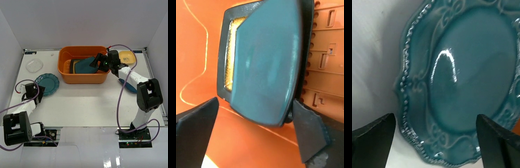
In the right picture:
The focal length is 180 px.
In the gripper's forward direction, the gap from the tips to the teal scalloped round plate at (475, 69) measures 57 mm.
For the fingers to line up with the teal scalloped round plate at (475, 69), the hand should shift 42 mm to the right.
